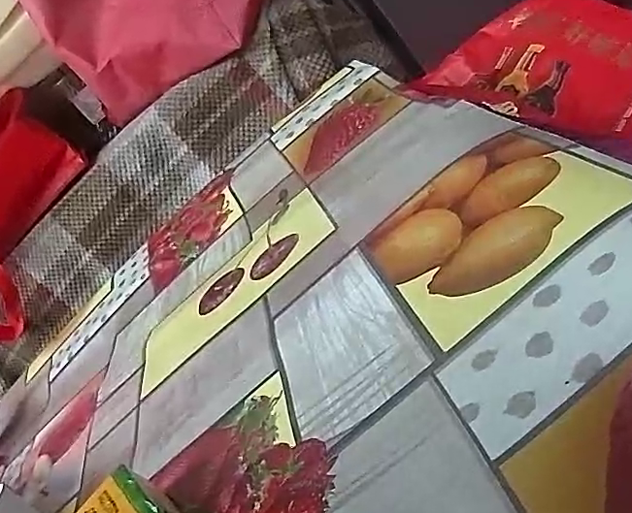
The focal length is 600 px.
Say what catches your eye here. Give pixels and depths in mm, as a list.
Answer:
- red bag [587,58]: 514 mm

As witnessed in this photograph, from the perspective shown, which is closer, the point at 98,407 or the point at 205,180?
the point at 98,407

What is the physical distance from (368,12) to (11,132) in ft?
1.583

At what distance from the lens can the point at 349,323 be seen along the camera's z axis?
0.813 ft

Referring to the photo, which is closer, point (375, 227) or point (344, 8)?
point (375, 227)

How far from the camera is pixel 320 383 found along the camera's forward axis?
0.229 meters

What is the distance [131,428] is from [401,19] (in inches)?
22.38

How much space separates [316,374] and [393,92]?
0.301m

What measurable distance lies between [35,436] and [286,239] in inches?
11.51

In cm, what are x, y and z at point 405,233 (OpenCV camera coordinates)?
(4.0, -1.1, 27.2)

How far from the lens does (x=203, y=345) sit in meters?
0.345

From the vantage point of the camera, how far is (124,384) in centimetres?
39.5

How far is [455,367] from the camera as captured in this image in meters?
0.181

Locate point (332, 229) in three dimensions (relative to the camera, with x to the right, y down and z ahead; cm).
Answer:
(0.9, -1.6, 34.1)

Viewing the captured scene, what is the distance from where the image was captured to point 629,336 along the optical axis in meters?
0.141

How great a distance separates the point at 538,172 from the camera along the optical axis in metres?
0.234

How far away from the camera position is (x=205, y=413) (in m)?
0.279
